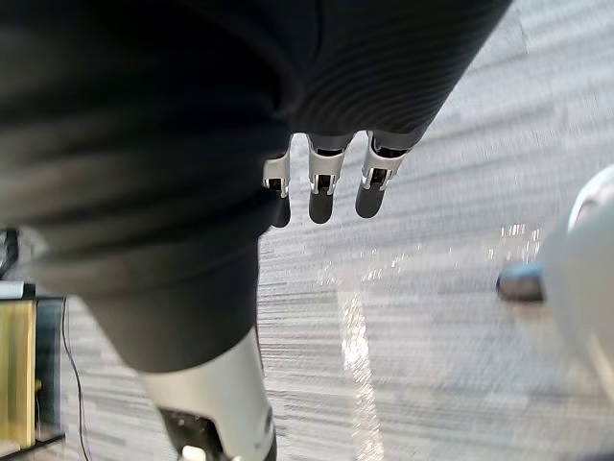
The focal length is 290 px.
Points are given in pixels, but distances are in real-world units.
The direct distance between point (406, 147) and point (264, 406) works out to 4.3 inches.
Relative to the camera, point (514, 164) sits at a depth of 19.9 inches.
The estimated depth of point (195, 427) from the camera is 2.5 inches.
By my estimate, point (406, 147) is 4.8 inches from the camera.
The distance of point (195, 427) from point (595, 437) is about 25.2 inches.
